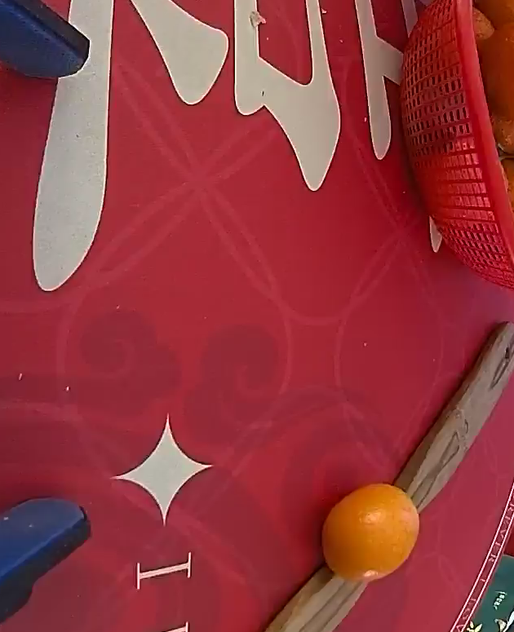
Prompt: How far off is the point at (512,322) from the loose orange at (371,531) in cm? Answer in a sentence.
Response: The straight-line distance between the loose orange at (371,531) and the point at (512,322) is 17.7 centimetres.

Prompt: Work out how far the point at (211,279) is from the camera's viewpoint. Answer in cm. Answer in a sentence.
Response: The camera sees the point at (211,279) at a depth of 13.8 centimetres.

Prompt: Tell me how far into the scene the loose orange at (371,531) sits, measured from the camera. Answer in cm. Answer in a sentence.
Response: From the viewpoint of this photo, the loose orange at (371,531) is 15.6 centimetres away.

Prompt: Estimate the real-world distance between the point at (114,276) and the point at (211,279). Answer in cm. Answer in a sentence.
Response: The straight-line distance between the point at (114,276) and the point at (211,279) is 2.9 centimetres.

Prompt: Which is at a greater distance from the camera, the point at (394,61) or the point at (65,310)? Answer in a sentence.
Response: When the point at (394,61) and the point at (65,310) are compared by camera distance, the farther is the point at (394,61).

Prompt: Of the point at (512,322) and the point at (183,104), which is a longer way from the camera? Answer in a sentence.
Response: Between the point at (512,322) and the point at (183,104), the greater distance from the camera belongs to the point at (512,322).

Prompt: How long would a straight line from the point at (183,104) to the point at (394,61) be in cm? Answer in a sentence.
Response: A straight line from the point at (183,104) to the point at (394,61) would be 11.5 centimetres long.

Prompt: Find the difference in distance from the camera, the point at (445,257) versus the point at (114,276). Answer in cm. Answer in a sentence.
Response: The depth of the point at (445,257) exceeds that of the point at (114,276) by 9.7 centimetres.

